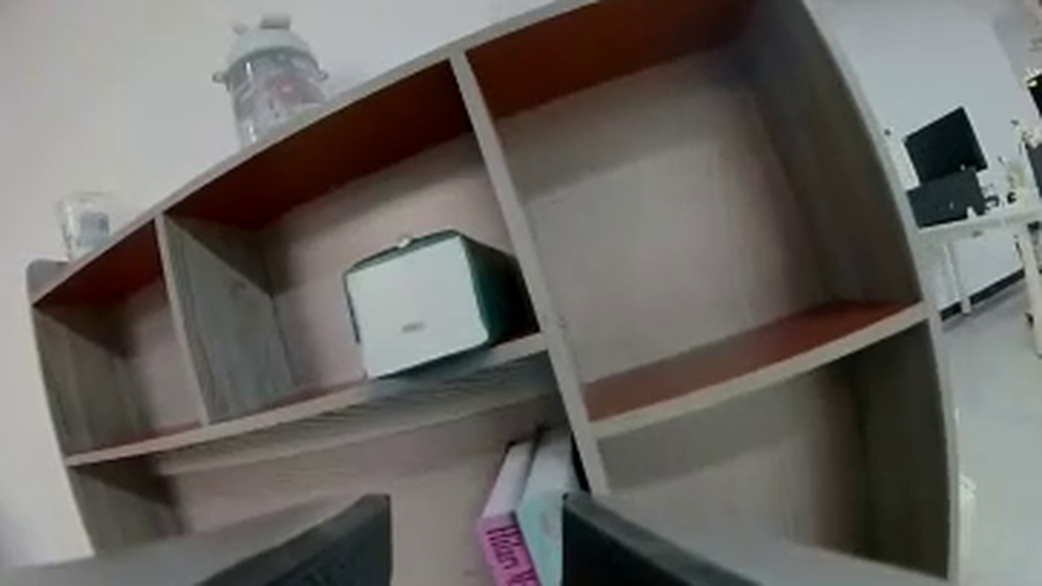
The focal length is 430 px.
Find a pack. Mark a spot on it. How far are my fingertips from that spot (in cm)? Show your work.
Where the fingertips would meet: at (439, 494), depth ≈ 10.7 cm
Pack: at (437, 303), depth ≈ 25.7 cm
Forward = object depth - fingertip depth = 25.7 - 10.7 = 15.0 cm
Right of the fingertips ≈ -1.0 cm
Down from the fingertips ≈ -4.6 cm
Distance = sqrt(forward^2 + right^2 + down^2) = sqrt(15.0^2 + (-1.0)^2 + (-4.6)^2) = 15.7 cm
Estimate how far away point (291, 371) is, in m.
0.471
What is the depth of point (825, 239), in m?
0.309
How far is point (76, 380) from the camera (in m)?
0.463
